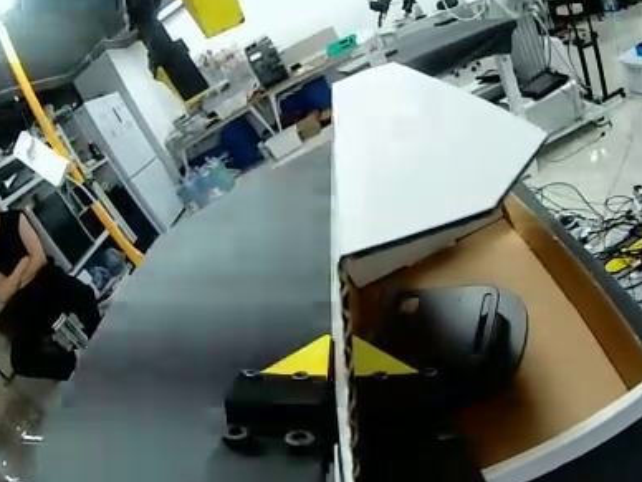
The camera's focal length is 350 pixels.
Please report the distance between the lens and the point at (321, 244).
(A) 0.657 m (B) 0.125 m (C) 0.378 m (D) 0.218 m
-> (C) 0.378 m
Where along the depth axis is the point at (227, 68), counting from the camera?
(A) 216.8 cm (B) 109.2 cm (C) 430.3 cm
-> (C) 430.3 cm
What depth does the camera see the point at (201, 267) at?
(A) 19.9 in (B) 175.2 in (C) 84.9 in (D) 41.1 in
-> (A) 19.9 in
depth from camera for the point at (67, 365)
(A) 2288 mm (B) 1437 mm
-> (B) 1437 mm
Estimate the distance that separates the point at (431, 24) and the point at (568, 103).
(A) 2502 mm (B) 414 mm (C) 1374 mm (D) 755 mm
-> (A) 2502 mm
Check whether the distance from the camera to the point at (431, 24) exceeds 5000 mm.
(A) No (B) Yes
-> (A) No
